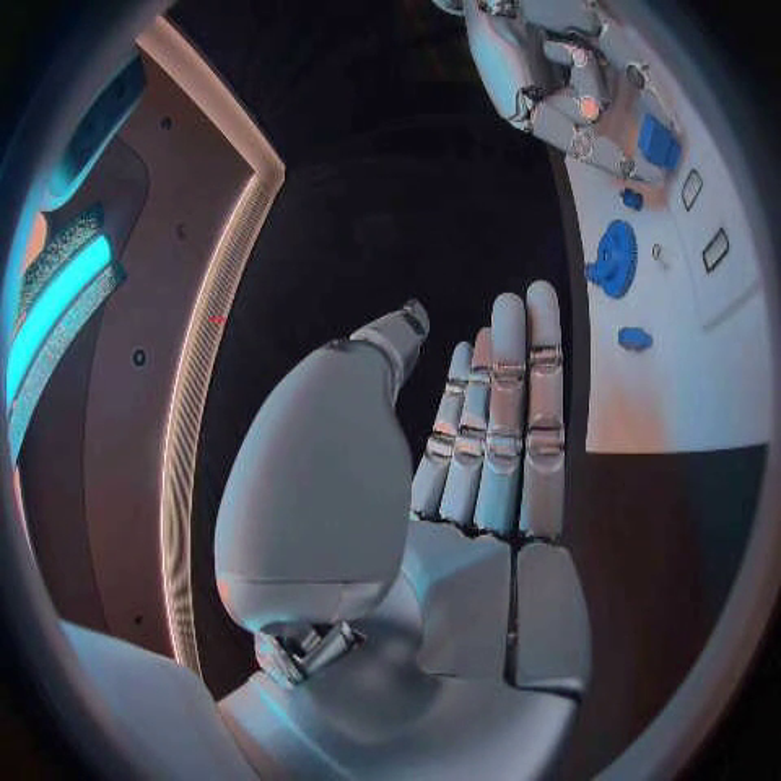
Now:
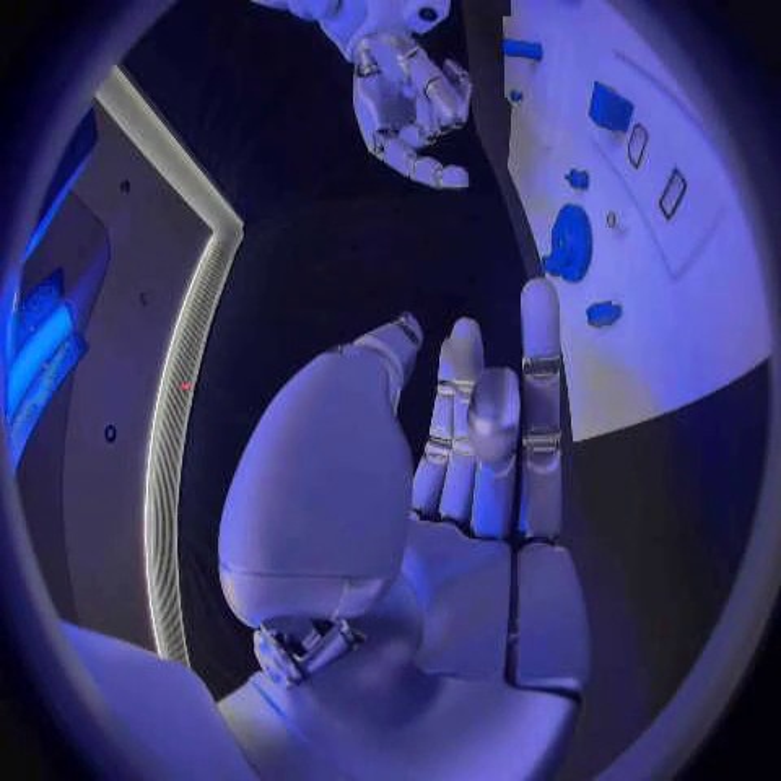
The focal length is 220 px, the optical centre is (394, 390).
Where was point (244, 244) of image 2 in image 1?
[286, 188]
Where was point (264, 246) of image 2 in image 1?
[306, 192]
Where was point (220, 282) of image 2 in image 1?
[258, 222]
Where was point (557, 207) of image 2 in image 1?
[608, 218]
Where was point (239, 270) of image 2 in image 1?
[279, 213]
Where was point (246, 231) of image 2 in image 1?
[288, 175]
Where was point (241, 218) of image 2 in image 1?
[284, 162]
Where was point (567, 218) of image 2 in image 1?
[616, 233]
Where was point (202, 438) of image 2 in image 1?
[228, 371]
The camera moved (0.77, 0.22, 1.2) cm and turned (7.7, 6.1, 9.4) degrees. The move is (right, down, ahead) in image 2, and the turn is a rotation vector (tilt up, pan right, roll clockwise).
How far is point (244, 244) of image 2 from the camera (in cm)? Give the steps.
In image 1: (286, 188)
Lens distortion: too large to triangulate
Depth by eye ~ 140.9 cm
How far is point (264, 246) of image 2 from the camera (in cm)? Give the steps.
In image 1: (306, 192)
Lens distortion: too large to triangulate
Depth by eye ~ 123.3 cm
